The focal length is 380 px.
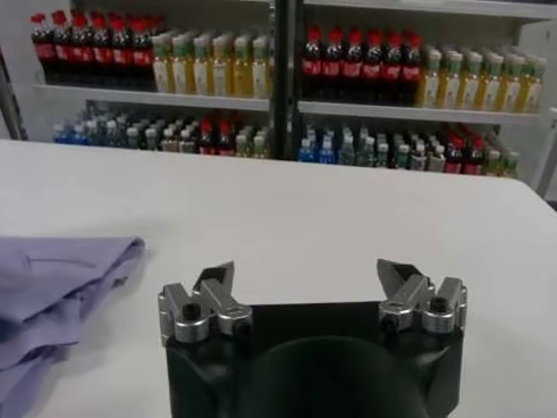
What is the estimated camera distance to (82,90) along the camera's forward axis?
1458mm

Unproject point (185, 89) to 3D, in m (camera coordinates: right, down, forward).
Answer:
(-0.339, -0.441, 1.431)

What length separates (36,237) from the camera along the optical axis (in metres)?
0.434

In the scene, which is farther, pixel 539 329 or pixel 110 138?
pixel 110 138

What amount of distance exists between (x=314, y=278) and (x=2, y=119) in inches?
99.60

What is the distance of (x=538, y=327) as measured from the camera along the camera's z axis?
0.306 m

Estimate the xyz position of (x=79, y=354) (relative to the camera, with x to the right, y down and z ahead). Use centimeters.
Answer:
(-14.8, 10.9, 29.4)

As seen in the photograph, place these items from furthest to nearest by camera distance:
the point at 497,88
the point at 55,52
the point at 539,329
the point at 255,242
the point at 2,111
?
the point at 2,111 → the point at 55,52 → the point at 497,88 → the point at 255,242 → the point at 539,329

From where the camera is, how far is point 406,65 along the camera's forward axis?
51.05 inches

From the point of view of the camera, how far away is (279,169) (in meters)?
0.610

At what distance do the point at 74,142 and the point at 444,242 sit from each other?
154.2 centimetres

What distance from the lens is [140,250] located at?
0.406 metres

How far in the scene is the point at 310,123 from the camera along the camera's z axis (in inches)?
64.29

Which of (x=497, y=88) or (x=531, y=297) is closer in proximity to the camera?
(x=531, y=297)

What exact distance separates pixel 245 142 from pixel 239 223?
3.475 ft

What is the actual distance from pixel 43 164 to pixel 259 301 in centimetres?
46.9

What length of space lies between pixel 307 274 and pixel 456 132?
135.4 centimetres

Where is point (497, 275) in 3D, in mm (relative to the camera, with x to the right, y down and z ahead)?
(229, 69, 370)

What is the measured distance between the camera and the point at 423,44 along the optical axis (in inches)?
54.36

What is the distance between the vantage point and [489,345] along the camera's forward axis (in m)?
0.292

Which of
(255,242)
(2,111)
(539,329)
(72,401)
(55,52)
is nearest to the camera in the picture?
(72,401)

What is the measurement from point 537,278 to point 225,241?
33.7 cm

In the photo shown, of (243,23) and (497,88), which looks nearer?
(497,88)
